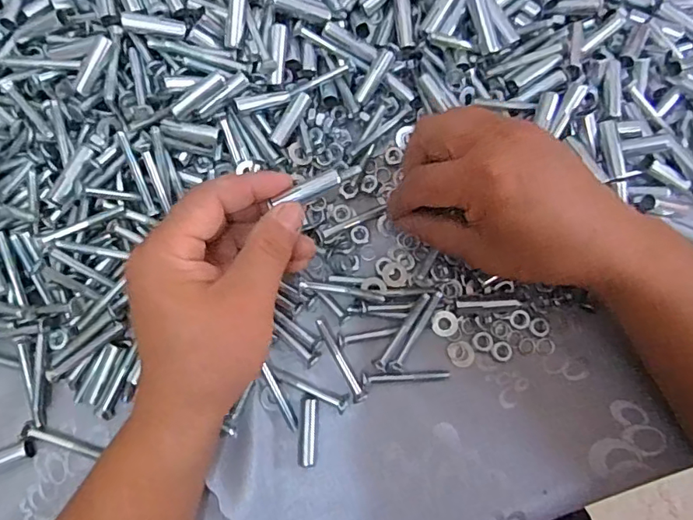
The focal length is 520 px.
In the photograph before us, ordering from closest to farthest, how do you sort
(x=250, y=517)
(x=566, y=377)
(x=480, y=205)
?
1. (x=480, y=205)
2. (x=250, y=517)
3. (x=566, y=377)

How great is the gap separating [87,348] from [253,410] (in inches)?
4.41

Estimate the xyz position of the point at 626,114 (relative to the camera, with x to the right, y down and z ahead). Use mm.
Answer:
(193, -101, 363)

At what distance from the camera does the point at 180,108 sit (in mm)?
332

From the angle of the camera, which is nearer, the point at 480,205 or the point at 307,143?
the point at 480,205

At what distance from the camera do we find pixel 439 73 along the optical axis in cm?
35.9

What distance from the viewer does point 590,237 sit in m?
0.267

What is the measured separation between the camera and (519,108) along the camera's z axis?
355 mm

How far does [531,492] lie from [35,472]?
0.300m

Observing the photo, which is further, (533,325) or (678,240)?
(533,325)

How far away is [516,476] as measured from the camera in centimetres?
32.7

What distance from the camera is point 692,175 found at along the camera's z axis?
362 mm

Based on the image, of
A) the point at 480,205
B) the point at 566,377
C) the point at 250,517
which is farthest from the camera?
the point at 566,377

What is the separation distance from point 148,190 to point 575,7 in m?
0.322

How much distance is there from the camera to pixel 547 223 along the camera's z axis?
0.873 feet

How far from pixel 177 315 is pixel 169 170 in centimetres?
13.7

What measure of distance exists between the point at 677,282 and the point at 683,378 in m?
0.068

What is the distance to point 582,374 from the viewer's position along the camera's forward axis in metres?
0.342

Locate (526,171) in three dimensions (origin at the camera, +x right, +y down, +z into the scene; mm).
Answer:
(92, -46, 269)

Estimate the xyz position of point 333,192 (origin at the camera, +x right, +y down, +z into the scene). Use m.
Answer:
(-0.009, -0.046, 0.356)

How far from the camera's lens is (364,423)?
1.078ft

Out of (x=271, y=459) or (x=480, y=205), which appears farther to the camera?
(x=271, y=459)

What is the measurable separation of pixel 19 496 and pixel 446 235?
29.5cm
